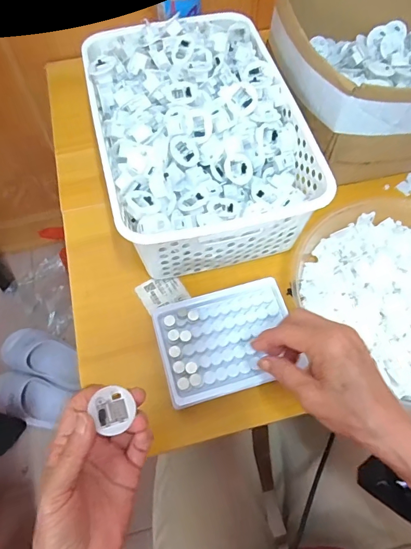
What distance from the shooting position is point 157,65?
0.453m

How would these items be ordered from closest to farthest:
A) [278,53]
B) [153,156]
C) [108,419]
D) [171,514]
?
[108,419]
[153,156]
[171,514]
[278,53]

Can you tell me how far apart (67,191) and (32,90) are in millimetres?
281

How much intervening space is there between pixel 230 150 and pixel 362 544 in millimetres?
432

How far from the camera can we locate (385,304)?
17.02 inches

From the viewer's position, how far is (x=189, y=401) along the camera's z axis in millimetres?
371

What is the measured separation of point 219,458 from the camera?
43.4 centimetres

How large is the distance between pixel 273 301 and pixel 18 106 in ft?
1.916

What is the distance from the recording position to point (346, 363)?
0.949 feet

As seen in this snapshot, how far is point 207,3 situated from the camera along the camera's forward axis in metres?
0.618

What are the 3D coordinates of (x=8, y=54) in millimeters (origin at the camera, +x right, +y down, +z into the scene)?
(-302, -337, 621)

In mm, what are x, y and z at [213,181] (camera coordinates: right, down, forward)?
(8, -98, 427)

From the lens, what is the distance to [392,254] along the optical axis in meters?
0.446

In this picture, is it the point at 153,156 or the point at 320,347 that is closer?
the point at 320,347

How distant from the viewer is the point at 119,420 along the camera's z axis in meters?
0.289

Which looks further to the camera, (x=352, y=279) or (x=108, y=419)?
(x=352, y=279)

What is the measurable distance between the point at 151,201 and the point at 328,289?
21.0cm

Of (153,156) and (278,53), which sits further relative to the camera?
(278,53)

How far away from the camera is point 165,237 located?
369mm

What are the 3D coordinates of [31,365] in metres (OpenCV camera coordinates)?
(-0.378, 0.198, 0.880)

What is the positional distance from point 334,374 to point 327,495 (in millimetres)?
231

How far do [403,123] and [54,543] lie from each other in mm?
485

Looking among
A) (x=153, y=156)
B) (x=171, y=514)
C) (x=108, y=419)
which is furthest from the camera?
(x=171, y=514)
